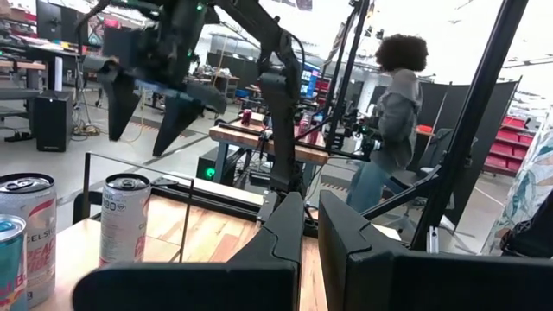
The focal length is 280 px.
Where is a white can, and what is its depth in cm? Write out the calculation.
Position in the image: (127, 189)
Edges: (101, 218), (146, 221)
Size in pixels = √((146 - 101)² + (221 - 218)²) = 45 px
True size ≈ 5.4 cm
Depth = focal length · true size / size in pixels = 280 · 5.4 / 45 = 33.6 cm
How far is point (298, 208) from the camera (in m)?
0.087
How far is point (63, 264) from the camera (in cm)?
41.3
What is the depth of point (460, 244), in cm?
295.7
